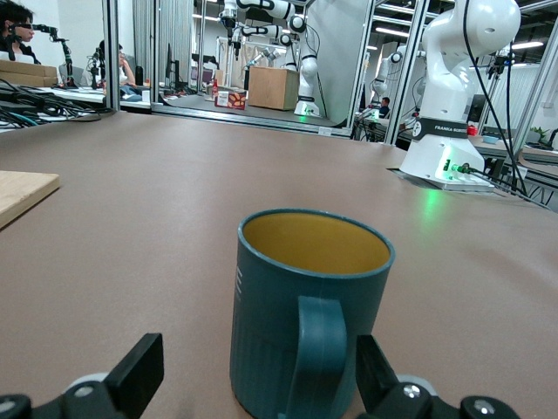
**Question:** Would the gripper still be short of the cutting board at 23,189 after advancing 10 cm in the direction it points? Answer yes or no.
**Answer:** yes

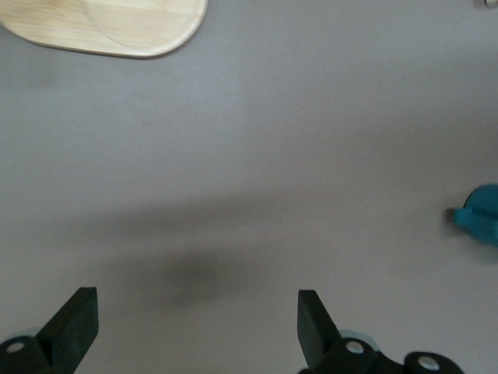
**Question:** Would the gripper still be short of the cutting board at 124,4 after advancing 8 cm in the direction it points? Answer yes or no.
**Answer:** yes

